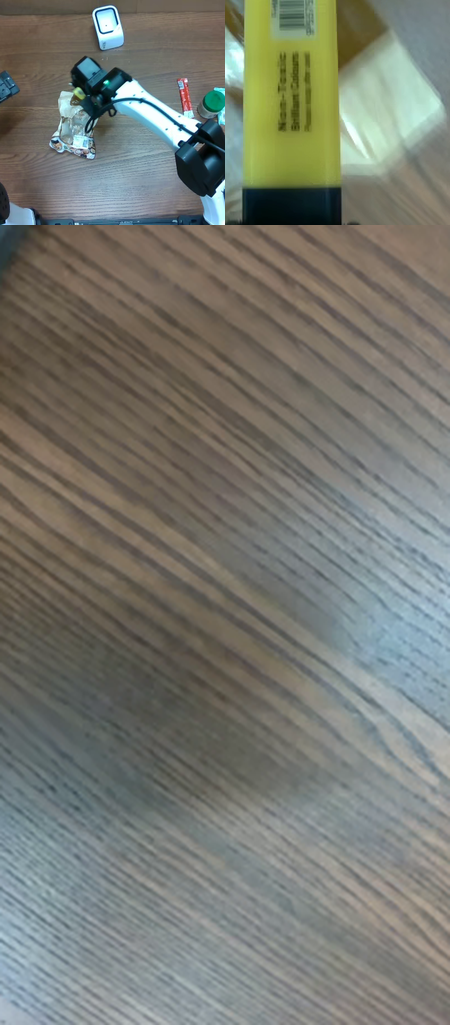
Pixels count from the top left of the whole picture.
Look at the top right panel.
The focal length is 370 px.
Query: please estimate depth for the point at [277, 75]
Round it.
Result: Maybe 9 centimeters.
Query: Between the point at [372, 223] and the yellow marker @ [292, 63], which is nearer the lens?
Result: The yellow marker @ [292, 63], it seems.
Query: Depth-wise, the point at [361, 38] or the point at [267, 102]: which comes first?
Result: The point at [267, 102], it seems.
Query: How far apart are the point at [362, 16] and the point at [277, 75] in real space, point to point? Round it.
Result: Just about 10 centimeters.
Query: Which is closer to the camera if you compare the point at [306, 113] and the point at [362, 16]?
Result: It's the point at [306, 113].
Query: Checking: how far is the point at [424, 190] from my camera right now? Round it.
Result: Somewhere near 19 centimeters.
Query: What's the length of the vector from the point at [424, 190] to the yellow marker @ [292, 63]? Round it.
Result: Roughly 13 centimeters.
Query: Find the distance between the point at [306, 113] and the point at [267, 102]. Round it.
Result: Around 1 centimeter.
